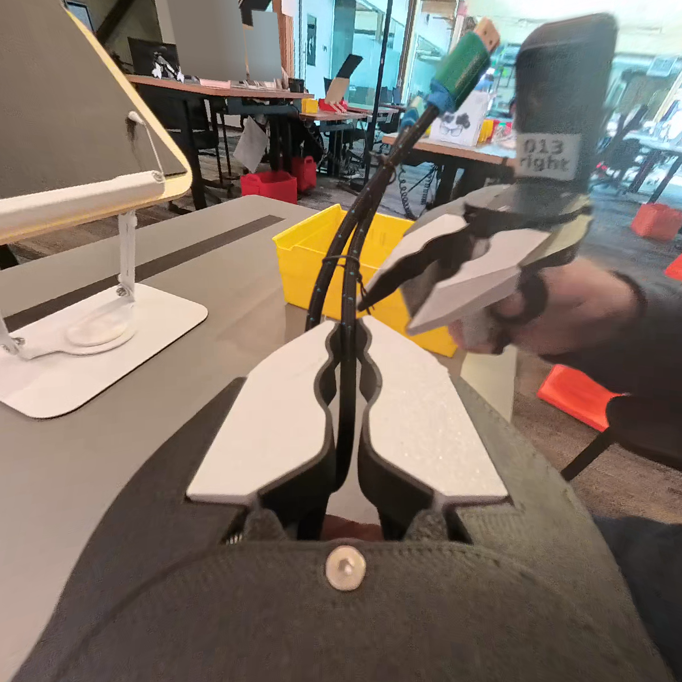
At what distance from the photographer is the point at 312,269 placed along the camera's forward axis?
0.44 m

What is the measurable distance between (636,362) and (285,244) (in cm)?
41.3

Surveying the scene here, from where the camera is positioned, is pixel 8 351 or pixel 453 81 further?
pixel 8 351

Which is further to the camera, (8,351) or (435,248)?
(8,351)

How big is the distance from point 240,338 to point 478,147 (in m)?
1.81

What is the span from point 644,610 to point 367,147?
437.8 cm

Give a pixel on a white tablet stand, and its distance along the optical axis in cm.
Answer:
[92,337], 38.9 cm

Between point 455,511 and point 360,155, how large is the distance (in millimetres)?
5450

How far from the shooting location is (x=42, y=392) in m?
0.33

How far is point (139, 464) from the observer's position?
0.28 m

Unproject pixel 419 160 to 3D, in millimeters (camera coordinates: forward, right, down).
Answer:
(1762, 437, -995)

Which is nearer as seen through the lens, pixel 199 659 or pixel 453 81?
pixel 199 659

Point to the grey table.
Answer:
[223, 337]

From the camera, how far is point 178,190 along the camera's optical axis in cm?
39.2

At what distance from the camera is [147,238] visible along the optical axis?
2.114 ft

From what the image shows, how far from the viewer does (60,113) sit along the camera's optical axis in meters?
0.32

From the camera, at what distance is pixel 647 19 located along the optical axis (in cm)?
445.9

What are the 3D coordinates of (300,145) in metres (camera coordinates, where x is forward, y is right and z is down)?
(3.416, -0.414, -2.078)

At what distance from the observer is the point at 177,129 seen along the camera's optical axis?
263.7 centimetres
